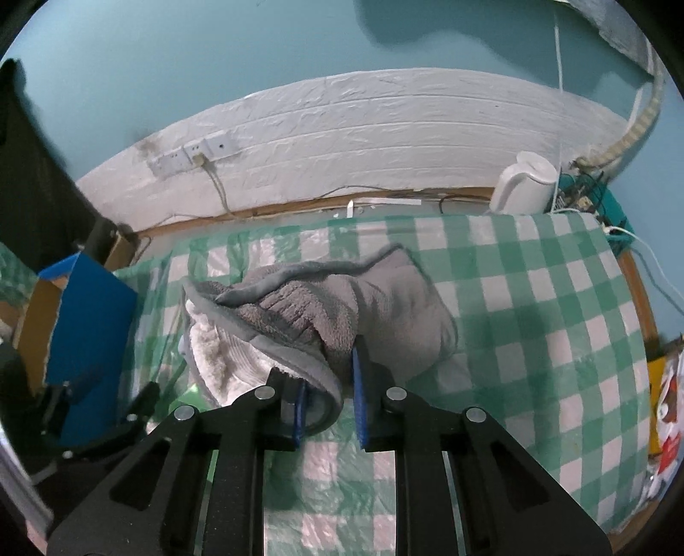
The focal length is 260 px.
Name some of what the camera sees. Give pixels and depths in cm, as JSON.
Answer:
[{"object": "white kettle", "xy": [526, 184], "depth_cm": 46.5}, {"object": "grey fleece-lined sock", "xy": [376, 312], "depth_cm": 15.1}, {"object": "green checked tablecloth", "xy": [535, 308], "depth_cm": 20.6}]

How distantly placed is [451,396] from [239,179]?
31.35 inches

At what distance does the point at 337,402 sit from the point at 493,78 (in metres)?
0.720

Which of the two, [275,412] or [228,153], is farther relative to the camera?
[228,153]

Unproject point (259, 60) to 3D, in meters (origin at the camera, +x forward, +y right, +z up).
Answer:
(0.436, -0.163, 0.491)

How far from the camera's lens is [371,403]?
0.248 feet

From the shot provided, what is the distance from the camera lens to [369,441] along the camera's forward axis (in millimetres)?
63

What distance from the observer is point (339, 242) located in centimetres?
26.7

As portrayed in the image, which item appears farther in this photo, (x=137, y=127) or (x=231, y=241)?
(x=137, y=127)

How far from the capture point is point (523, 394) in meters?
0.173

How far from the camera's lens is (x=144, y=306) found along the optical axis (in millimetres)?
273

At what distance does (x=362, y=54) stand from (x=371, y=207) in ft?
1.516

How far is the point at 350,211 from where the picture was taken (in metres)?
0.800

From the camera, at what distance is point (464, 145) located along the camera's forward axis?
0.594 metres

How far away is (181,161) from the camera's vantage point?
680 millimetres

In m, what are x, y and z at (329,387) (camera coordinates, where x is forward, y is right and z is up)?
(0.094, -0.001, -0.042)

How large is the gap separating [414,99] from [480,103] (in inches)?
6.99

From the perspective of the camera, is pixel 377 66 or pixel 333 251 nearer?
pixel 333 251
